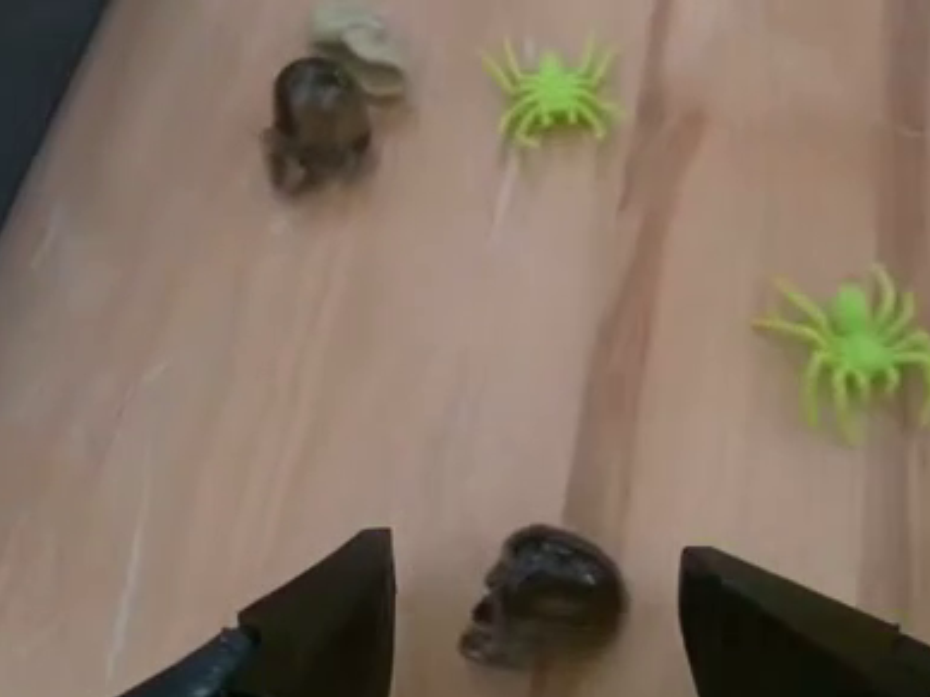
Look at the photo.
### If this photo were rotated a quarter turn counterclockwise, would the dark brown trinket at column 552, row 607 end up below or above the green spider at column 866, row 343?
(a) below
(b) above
a

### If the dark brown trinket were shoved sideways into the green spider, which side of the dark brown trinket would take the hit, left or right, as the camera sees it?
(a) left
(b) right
b

